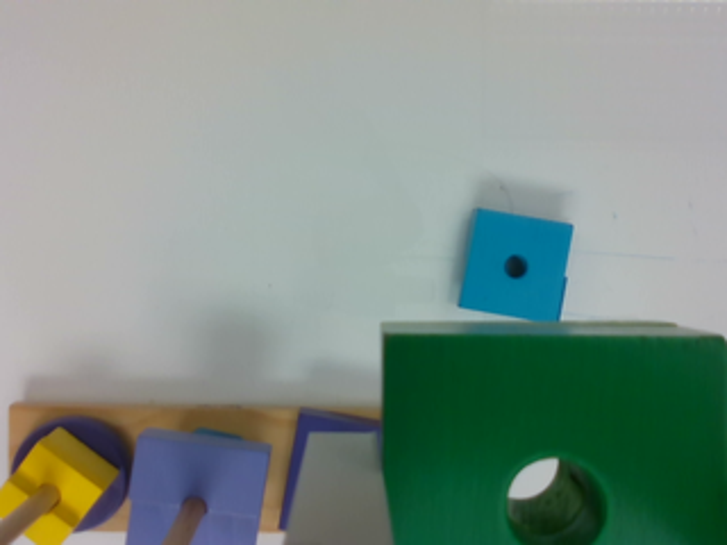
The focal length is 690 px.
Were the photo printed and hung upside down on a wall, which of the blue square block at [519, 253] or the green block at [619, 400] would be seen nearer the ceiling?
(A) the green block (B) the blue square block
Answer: A
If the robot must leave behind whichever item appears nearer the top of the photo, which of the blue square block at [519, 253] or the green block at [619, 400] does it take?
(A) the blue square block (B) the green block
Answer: B
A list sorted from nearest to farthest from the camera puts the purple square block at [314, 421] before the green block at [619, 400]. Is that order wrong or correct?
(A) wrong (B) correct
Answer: A
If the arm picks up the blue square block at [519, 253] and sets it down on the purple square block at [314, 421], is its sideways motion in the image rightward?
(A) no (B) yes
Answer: A
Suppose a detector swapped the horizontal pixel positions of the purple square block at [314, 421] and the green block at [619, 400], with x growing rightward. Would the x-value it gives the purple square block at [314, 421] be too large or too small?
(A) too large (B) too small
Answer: A
